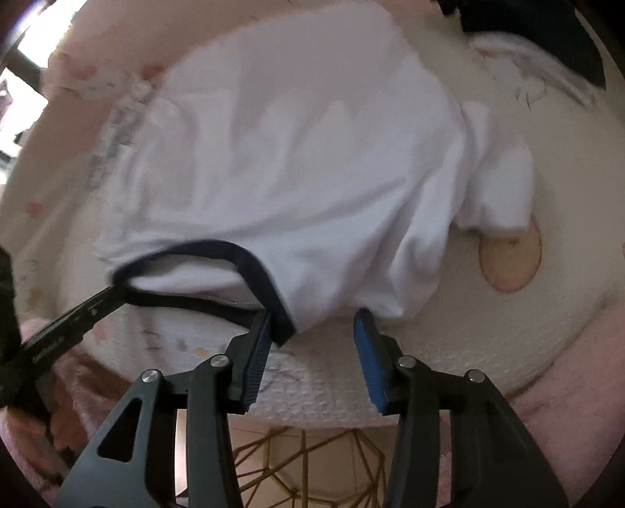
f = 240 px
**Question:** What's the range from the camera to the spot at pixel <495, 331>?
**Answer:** 10.9 cm

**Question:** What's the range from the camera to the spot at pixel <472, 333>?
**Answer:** 11.4 cm

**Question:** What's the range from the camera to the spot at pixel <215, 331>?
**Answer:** 15.2 cm

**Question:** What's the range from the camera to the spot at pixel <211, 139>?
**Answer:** 17.2 cm

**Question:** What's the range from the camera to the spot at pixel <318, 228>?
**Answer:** 13.0 cm

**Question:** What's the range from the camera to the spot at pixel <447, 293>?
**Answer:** 12.5 cm

